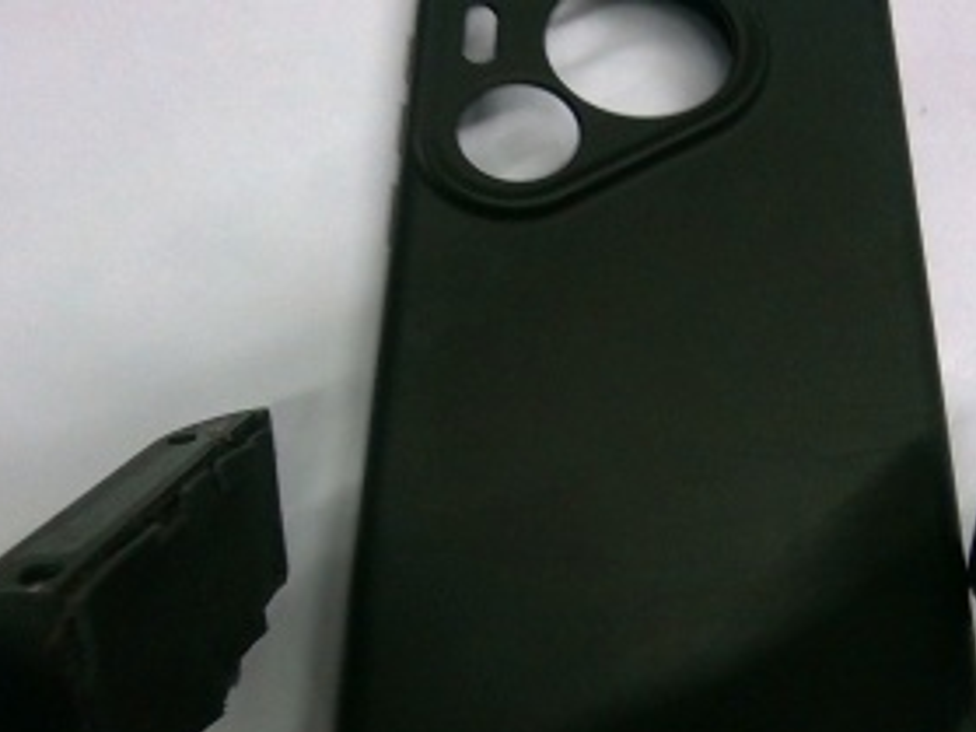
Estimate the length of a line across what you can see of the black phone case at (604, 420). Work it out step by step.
Actual size: about 6.8 cm
Edge pixels: (372, 420), (942, 420)
Apparent size = 942 - 372 = 570 px
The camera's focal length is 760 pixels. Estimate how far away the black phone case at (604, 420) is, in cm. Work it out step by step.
Distance = focal length * actual size / apparent size = 760 * 6.8 / 570 = 9.1 cm
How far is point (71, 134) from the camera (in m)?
0.118
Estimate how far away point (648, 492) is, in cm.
8.7
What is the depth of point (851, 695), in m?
0.082
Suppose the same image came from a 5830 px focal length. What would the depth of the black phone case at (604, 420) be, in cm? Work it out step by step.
Distance = focal length * actual size / apparent size = 5830 * 6.8 / 570 = 69.6 cm
